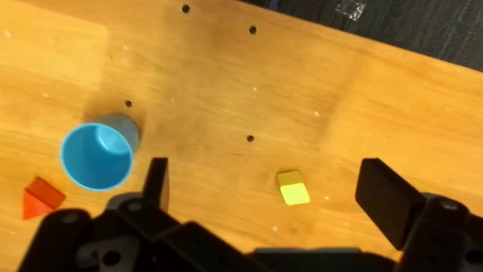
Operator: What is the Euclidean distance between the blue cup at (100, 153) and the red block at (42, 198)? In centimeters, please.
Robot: It comes to 9.9 cm.
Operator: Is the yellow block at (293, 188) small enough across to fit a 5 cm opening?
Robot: yes
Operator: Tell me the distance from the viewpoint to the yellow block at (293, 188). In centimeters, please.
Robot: It's 44.3 cm away.
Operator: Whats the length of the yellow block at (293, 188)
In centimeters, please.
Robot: My estimate is 4.5 cm.
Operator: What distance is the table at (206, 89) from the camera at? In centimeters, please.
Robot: Somewhere near 43.6 cm.
